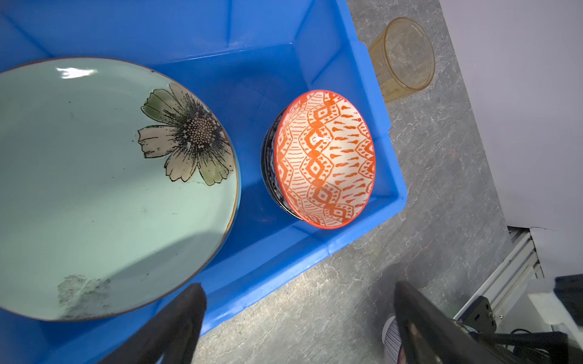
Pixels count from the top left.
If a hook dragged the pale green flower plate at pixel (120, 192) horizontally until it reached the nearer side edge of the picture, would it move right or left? left
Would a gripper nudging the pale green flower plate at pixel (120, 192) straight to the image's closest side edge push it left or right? left
